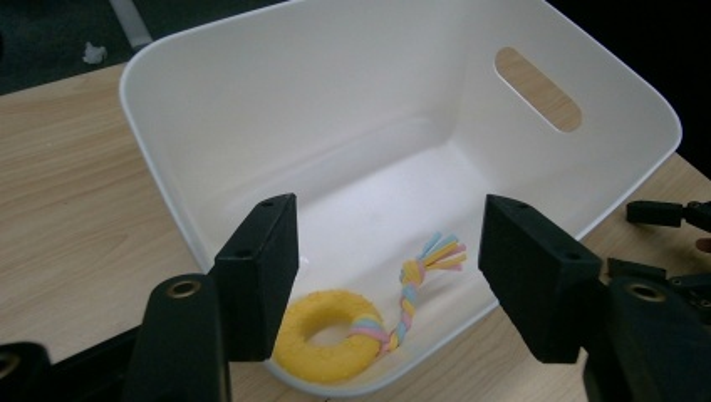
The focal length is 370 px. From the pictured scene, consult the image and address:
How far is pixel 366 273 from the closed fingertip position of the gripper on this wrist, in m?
0.179

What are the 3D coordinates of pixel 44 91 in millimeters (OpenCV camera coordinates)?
(-276, -98, 320)

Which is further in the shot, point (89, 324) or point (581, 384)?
point (581, 384)

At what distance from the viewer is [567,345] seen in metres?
0.074

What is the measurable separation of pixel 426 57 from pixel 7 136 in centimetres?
34.9

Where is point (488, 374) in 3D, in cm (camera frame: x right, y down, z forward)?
(9.8, 12.7, 26.5)

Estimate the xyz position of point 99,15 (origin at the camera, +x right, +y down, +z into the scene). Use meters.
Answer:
(-0.870, -0.631, 1.226)

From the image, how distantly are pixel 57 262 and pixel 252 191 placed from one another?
14.2 centimetres

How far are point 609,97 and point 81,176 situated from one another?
389 mm

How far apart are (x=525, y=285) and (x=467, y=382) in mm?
215

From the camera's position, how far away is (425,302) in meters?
0.284

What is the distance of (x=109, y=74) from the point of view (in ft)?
1.118

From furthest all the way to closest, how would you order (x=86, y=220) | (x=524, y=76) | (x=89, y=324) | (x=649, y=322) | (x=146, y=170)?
(x=524, y=76) > (x=146, y=170) > (x=86, y=220) > (x=89, y=324) > (x=649, y=322)

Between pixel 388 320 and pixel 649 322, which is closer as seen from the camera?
pixel 649 322

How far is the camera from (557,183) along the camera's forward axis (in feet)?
0.924

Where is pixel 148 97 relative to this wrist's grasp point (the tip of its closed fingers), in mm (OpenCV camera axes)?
(-109, -57, 59)

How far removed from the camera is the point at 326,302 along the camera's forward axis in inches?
10.02

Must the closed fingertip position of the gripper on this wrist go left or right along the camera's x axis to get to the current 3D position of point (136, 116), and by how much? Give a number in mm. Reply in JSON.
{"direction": "left", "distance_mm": 104}

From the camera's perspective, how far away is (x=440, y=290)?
0.291 meters

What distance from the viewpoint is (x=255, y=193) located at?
29.3cm

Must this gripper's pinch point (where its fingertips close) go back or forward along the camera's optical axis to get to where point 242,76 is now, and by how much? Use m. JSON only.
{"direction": "forward", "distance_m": 0.101}

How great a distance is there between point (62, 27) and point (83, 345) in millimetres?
1390

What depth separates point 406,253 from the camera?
0.299 m

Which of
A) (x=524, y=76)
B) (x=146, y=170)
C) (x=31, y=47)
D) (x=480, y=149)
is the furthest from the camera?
(x=31, y=47)

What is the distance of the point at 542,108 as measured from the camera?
16.28 inches

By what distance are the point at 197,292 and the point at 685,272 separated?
0.432 meters
